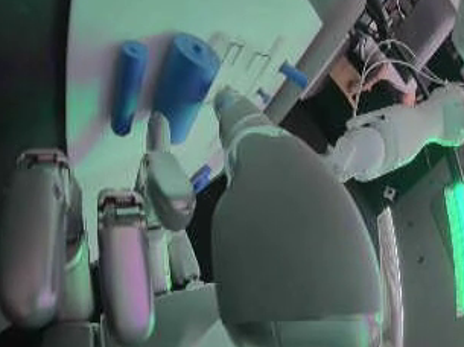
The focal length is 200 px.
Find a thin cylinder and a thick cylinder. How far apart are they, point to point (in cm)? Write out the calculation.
Thin cylinder: at (128, 87), depth ≈ 10.1 cm
Thick cylinder: at (186, 76), depth ≈ 11.3 cm
Difference in the image plane ≈ 3.1 cm
Depth difference = 11.3 - 10.1 = 1.2 cm
Total distance = √(difference in the image plane² + depth difference²) = √(3.1² + 1.2²) = 3.3 cm
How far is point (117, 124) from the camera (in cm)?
11.8
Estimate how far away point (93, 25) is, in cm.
7.6
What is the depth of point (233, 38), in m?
0.158
